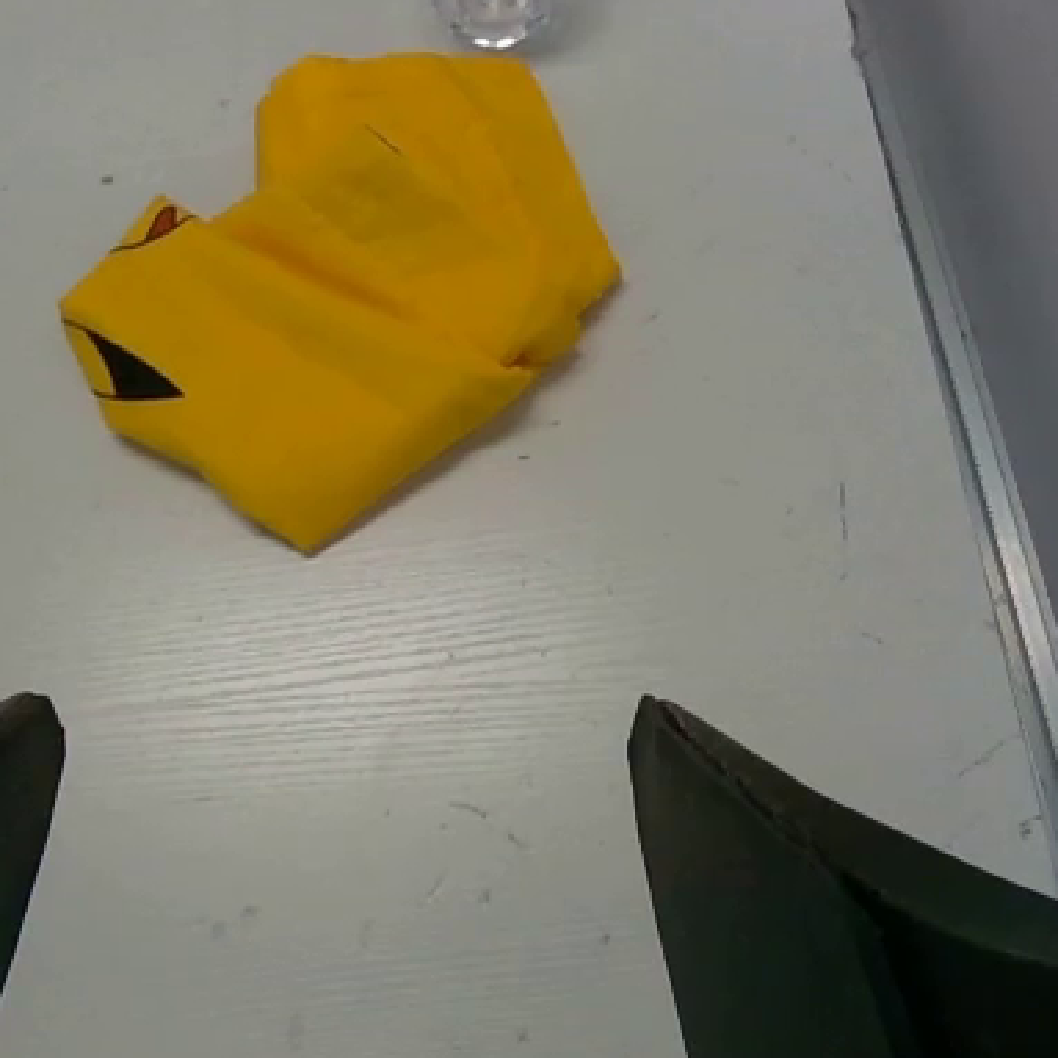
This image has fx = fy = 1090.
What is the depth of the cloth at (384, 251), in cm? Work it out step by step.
True span: about 24.9 cm
Opposite edges: (172, 460), (543, 96)
Apparent span = sqrt((543 - 172)^2 + (460 - 96)^2) = 520 px
Depth = focal length * true span / apparent span = 1090 * 24.9 / 520 = 52.2 cm
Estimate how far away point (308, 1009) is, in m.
0.445
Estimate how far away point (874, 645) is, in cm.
46.0
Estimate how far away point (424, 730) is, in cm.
47.0
